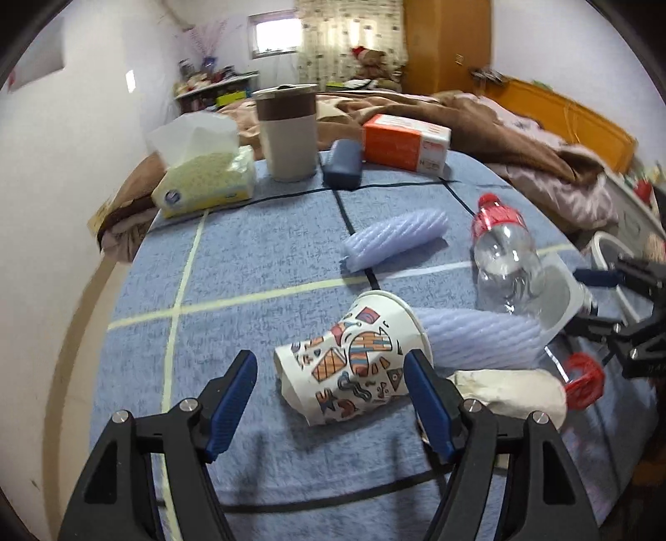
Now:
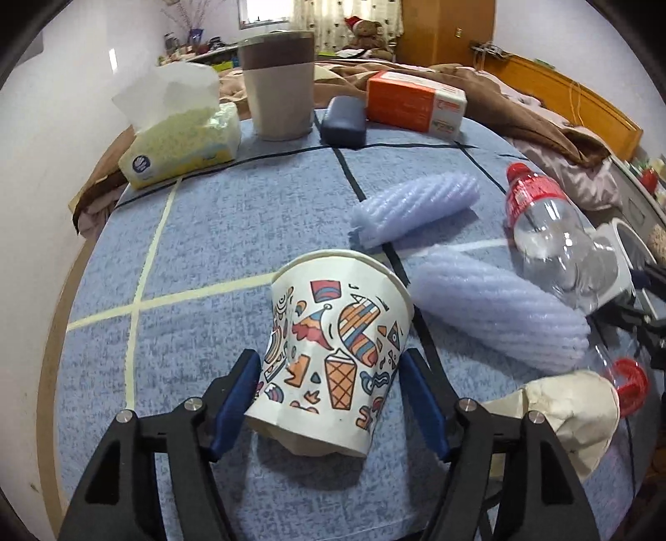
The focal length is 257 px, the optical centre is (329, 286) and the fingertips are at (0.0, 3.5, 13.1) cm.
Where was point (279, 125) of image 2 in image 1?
[288, 170]
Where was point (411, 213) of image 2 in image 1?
[384, 245]
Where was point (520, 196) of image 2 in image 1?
[478, 224]
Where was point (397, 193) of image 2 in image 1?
[374, 230]
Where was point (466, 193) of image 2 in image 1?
[434, 226]
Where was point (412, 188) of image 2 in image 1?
[387, 225]
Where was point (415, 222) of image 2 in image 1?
[388, 251]
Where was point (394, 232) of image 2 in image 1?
[370, 260]
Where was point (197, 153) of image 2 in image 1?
[220, 191]
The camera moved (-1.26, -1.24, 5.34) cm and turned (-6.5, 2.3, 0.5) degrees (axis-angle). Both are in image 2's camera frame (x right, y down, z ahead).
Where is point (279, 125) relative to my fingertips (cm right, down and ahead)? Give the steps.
Match in image 1: (288, 170)
Lens distortion: too large to triangulate
Depth by eye ≈ 24.2 cm
Right of the camera ≈ -5.5 cm
Down from the camera ≈ -18.0 cm
From the fingertips = (right, down, depth) − fingertips = (-5.5, -18.0, 24.2) − (0.0, 3.5, 13.1) = (-5.5, -21.5, 11.1) cm
If I closed now, would that point be between the fingertips? no
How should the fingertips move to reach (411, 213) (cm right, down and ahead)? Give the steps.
Match in image 1: (384, 245)
Lens distortion: too large to triangulate
Depth by eye ≈ 14.3 cm
Right of the camera ≈ 4.9 cm
Down from the camera ≈ -4.4 cm
From the fingertips = (right, down, depth) − fingertips = (4.9, -4.4, 14.3) − (0.0, 3.5, 13.1) = (4.9, -7.9, 1.2) cm
If I closed now, would that point be between the fingertips? no
